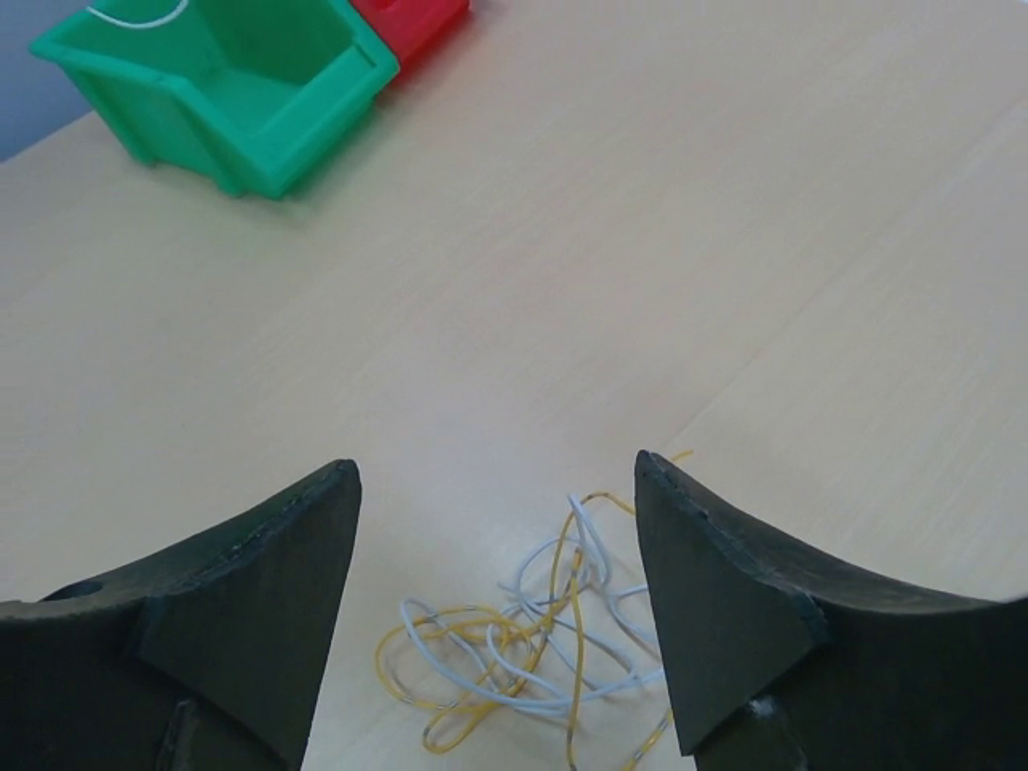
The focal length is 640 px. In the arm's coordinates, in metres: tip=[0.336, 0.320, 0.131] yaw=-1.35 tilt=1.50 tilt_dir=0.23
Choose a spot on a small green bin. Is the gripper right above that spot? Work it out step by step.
Small green bin: pixel (241, 92)
Spot straight below the gripper: (549, 607)
Gap right in the image ~ -0.205 m
Gap up in the image ~ 0.364 m
Image right, in the arm's axes = (cos(yaw), sin(yaw)) = (cos(-1.35), sin(-1.35)) = (0.219, -0.976)
Image up, in the arm's axes = (-sin(yaw), cos(yaw)) = (0.976, 0.219)
Move = gap right * image right + gap up * image up = -0.205 * (0.219, -0.976) + 0.364 * (0.976, 0.219) = (0.310, 0.280) m
New position = tip + move = (0.336, 0.320) + (0.310, 0.280) = (0.646, 0.600) m
Length of the move = sqrt(0.310**2 + 0.280**2) = 0.418 m
Lined up (within 0.02 m)? 0.418 >= 0.02, so no
